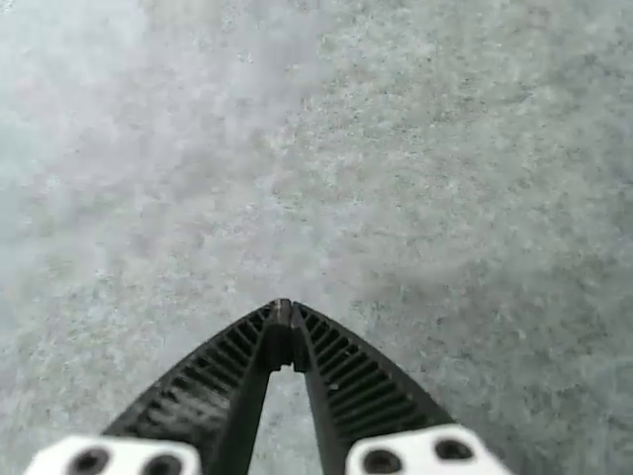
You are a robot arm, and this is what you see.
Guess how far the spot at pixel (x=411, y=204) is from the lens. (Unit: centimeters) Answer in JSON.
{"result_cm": 17.3}

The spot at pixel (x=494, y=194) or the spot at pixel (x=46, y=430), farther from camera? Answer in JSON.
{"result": "spot at pixel (x=46, y=430)"}

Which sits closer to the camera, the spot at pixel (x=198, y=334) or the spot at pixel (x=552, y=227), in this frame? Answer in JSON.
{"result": "spot at pixel (x=552, y=227)"}

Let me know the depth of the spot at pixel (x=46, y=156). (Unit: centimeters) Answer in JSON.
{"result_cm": 25.9}

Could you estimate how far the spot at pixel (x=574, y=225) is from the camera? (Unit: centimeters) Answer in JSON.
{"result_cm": 15.1}

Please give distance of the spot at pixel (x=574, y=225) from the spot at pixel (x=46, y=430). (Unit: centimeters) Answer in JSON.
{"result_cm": 22.2}

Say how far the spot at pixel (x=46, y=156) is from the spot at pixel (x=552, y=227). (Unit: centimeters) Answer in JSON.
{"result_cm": 25.8}

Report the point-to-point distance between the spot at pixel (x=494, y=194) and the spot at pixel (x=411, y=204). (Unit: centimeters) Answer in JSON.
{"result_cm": 2.9}

